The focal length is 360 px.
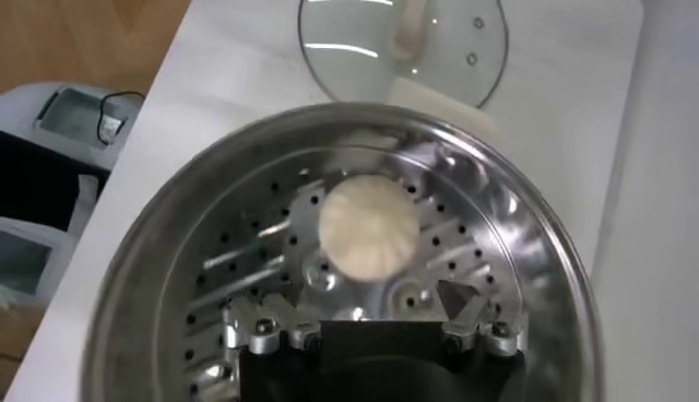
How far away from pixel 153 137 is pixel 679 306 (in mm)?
684

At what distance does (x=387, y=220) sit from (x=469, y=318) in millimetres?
98

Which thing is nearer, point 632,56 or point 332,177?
point 332,177

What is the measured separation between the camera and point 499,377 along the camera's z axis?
13.1 cm

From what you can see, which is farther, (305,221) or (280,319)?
(305,221)

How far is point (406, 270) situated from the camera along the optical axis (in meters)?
0.286

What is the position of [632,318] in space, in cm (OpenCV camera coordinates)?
(34.5, 14.3, 43.7)

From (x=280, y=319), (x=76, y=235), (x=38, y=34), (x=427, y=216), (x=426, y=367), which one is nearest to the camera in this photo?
(x=426, y=367)

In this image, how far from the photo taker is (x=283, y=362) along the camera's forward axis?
136 mm

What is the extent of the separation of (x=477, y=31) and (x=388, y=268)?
39.4cm

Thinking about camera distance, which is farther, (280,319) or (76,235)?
(76,235)

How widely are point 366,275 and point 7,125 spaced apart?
109.8 centimetres

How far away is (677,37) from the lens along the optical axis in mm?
493

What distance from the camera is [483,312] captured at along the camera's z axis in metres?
0.166

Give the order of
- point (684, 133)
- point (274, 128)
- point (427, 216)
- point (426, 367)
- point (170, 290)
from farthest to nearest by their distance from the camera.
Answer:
1. point (684, 133)
2. point (427, 216)
3. point (170, 290)
4. point (274, 128)
5. point (426, 367)

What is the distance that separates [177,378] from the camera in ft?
0.829

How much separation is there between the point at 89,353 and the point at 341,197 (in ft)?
0.564

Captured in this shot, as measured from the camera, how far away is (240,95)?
44.4cm

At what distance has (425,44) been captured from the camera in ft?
1.542

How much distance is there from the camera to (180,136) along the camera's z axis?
430 millimetres

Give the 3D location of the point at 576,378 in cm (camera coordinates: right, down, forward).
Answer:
(13.6, 10.7, 21.6)

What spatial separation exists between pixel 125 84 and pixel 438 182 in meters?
1.214

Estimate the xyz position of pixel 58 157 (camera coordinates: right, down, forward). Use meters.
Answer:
(-0.666, -0.101, 0.799)
